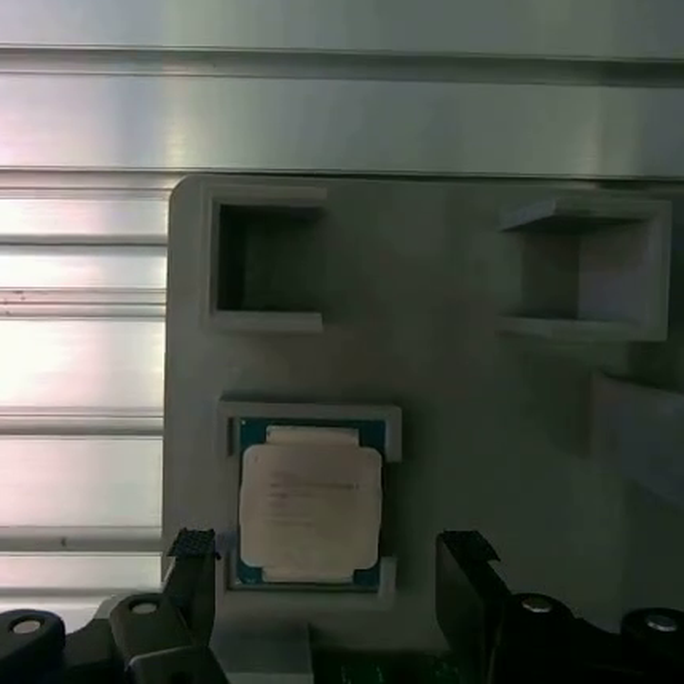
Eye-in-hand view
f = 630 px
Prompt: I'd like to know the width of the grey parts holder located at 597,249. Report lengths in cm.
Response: roughly 4.5 centimeters

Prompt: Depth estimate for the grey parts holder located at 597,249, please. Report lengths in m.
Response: 0.195 meters from the camera.

